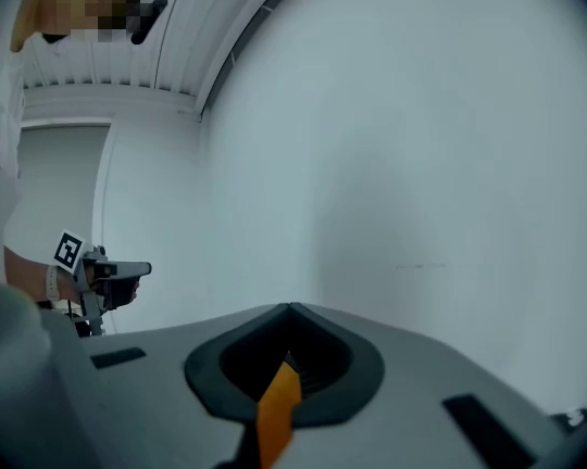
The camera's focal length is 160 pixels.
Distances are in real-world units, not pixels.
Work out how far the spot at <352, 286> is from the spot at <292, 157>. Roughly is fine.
Between the spot at <352, 286> and the spot at <292, 157>, the distance is 433 mm.
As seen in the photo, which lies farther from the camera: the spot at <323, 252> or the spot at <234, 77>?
For the spot at <323, 252> versus the spot at <234, 77>, the deeper object is the spot at <234, 77>.
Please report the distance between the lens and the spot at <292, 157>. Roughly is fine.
Looking through the camera, the spot at <292, 157> is about 519 mm away.
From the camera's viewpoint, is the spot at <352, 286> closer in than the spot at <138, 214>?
Yes
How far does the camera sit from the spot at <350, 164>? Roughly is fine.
Judging by eye, the spot at <350, 164> is 365 mm from the camera.
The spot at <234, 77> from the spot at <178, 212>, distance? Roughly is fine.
The distance from the spot at <234, 77> to the spot at <178, 212> is 1278 mm.
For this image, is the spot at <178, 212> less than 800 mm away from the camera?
No
